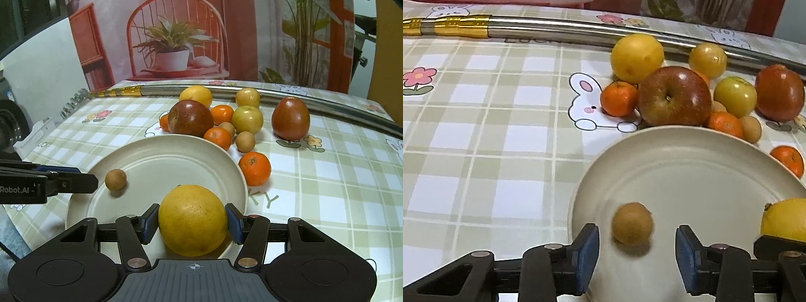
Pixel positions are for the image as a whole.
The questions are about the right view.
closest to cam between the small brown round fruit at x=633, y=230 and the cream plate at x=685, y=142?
the small brown round fruit

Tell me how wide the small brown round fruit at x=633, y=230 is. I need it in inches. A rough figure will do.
about 1in

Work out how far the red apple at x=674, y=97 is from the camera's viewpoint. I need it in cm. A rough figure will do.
about 26cm

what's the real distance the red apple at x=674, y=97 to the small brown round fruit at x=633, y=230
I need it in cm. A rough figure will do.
about 12cm

